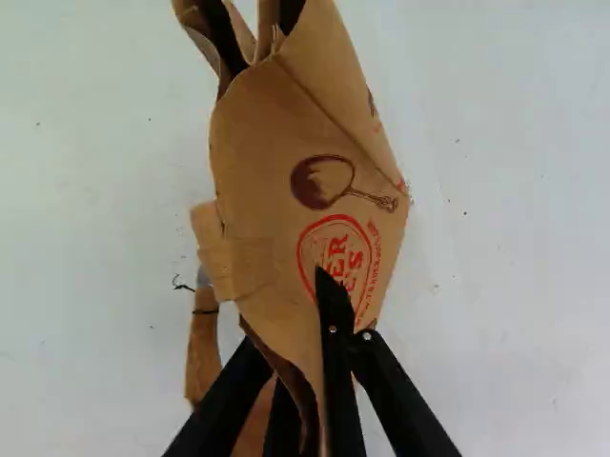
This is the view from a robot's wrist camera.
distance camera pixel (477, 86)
16 in.
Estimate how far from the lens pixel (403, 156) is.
I'd estimate 16 in.
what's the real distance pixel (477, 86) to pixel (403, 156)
Around 7 in, point to point.
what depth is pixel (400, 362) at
Somewhere near 16 in.
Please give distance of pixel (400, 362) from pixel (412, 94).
They're about 19 in apart.
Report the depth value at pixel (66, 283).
Close to 16 in.
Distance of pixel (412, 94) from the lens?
About 16 in from the camera.
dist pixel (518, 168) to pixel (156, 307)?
roughly 27 in
